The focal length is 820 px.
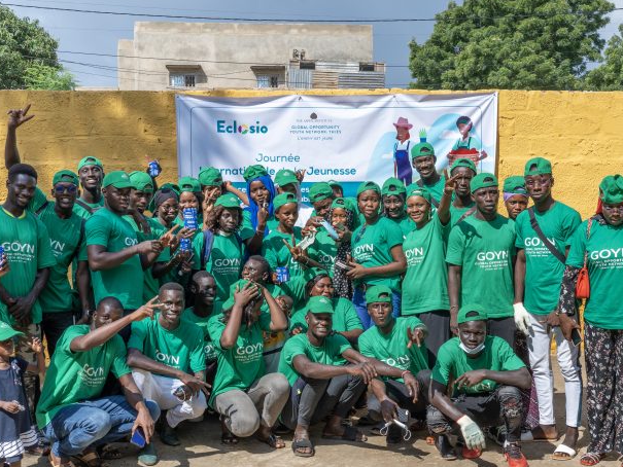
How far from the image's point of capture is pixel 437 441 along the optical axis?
548cm

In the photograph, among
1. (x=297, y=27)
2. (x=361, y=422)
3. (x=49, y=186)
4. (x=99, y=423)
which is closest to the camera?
(x=99, y=423)

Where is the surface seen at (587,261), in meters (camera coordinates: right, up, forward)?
(1.74, -0.18, 5.18)

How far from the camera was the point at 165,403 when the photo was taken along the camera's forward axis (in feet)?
17.6

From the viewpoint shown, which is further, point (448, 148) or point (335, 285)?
point (448, 148)

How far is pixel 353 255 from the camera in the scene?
6.17 meters

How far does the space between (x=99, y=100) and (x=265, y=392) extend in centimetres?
399

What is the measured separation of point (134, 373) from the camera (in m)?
5.26

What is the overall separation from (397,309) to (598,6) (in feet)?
107

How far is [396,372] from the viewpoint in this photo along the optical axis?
17.5 ft

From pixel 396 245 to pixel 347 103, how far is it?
2636 millimetres

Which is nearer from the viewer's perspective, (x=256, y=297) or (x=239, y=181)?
(x=256, y=297)

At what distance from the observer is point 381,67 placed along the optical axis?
79.5 feet

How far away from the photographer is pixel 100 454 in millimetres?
5189

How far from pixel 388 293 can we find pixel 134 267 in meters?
1.71

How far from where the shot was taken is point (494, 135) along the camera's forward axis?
8311 mm

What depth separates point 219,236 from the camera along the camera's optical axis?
593 cm

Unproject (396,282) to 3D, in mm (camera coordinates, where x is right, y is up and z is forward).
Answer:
(635, -365, 6085)

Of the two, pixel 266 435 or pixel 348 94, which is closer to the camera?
pixel 266 435

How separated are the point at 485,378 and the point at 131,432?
88.1 inches

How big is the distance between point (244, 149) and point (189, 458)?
3737 mm

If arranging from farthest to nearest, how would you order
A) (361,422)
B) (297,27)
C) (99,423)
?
1. (297,27)
2. (361,422)
3. (99,423)

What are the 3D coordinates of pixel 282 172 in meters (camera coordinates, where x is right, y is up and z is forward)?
(-0.23, 0.48, 6.41)
